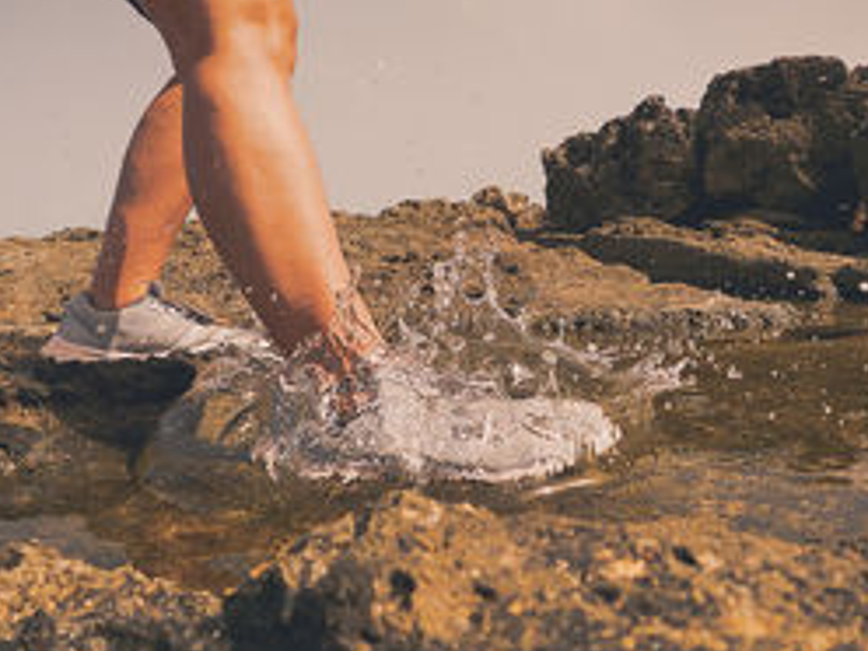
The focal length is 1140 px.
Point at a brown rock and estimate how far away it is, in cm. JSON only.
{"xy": [624, 169], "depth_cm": 382.8}
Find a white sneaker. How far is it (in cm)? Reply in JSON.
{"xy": [141, 330], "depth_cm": 140.3}
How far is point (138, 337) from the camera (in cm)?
140.3
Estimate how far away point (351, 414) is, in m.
1.056
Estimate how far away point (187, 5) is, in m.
1.078
